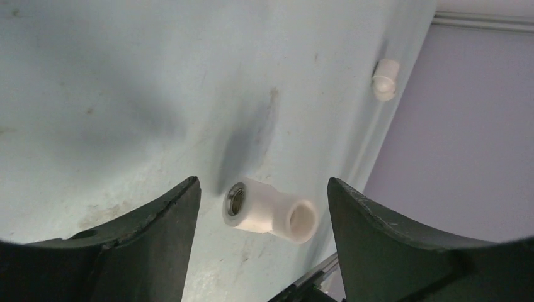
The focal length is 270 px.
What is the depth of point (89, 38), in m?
0.104
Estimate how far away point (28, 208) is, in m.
0.108
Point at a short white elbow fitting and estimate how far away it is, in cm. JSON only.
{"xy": [262, 210], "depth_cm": 18.3}
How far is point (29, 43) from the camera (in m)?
0.091
